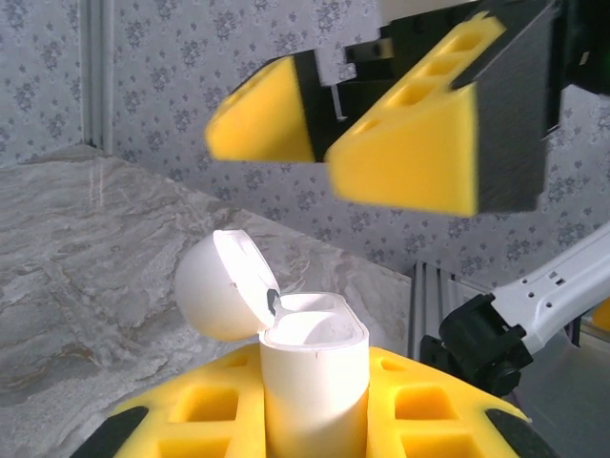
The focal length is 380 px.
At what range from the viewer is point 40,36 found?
0.620m

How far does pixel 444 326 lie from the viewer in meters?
0.422

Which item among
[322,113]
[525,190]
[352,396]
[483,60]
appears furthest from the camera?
[322,113]

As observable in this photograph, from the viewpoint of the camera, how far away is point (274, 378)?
0.218 ft

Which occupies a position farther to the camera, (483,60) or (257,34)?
(257,34)

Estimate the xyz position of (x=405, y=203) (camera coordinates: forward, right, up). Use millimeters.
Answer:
(103, 26, 7)

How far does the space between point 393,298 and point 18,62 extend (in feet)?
2.375

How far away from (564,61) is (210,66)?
67.9 centimetres

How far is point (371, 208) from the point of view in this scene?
73.1 cm

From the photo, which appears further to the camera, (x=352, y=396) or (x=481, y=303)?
(x=481, y=303)

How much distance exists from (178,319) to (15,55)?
0.515m

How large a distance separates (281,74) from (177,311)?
0.371 metres

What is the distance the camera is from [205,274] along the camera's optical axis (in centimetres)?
6.5

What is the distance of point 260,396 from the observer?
6.6cm

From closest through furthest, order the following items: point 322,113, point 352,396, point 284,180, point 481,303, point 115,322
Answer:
1. point 352,396
2. point 322,113
3. point 481,303
4. point 115,322
5. point 284,180

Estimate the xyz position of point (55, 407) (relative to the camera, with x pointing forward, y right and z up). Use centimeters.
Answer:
(34.0, -23.3, -16.4)

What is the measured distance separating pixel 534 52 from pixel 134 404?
0.122 meters

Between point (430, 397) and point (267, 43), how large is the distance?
0.683 m

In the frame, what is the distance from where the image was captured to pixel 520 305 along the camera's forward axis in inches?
15.03

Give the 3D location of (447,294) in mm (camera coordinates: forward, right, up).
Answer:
(678, 251, -118)

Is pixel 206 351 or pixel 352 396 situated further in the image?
pixel 206 351

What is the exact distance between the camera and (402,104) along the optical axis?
10.4 centimetres

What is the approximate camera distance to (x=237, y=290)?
6.3 centimetres
